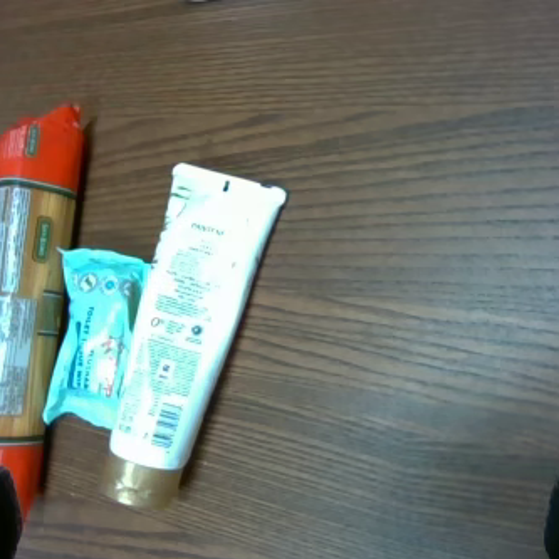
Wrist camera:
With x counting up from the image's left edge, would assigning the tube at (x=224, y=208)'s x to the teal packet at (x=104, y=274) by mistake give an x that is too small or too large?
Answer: too large
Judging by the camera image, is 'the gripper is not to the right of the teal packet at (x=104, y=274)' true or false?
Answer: false
